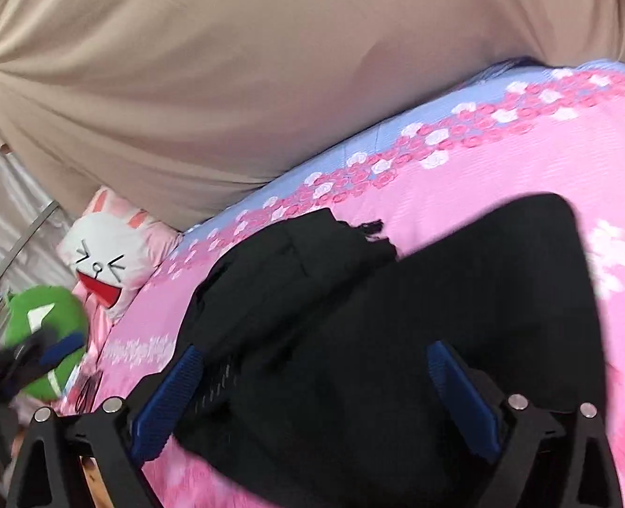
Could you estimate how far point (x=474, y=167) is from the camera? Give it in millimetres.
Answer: 275mm
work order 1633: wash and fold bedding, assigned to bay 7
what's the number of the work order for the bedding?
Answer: the work order number is 1633.
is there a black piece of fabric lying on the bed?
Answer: yes, there is
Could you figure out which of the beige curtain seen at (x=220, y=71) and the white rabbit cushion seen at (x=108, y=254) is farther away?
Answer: The white rabbit cushion
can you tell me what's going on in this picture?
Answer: a robot gripper with blue pads is reaching toward a black cloth or garment on a pink floral bedspread, with a smiling-face cushion and a round green item off to the left.
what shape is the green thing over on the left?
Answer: it looks round.
